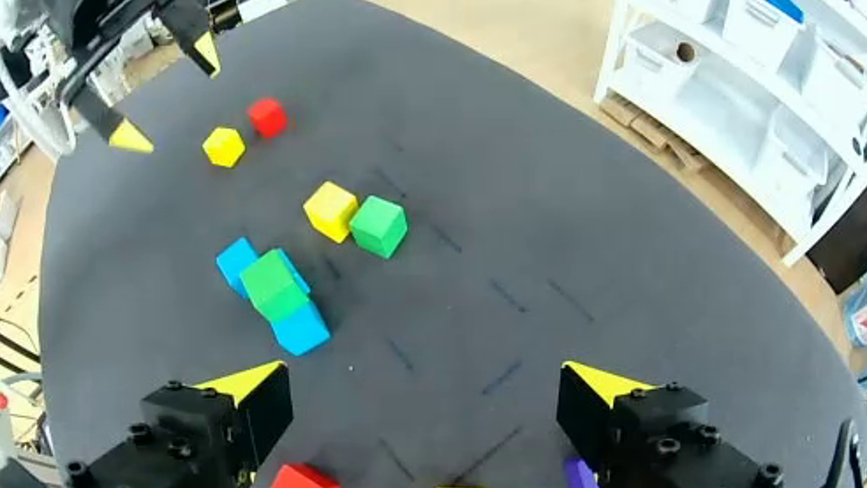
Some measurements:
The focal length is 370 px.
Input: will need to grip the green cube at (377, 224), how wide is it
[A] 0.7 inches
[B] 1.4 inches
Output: B
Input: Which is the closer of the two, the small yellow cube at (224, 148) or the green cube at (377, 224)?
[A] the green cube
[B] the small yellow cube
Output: A
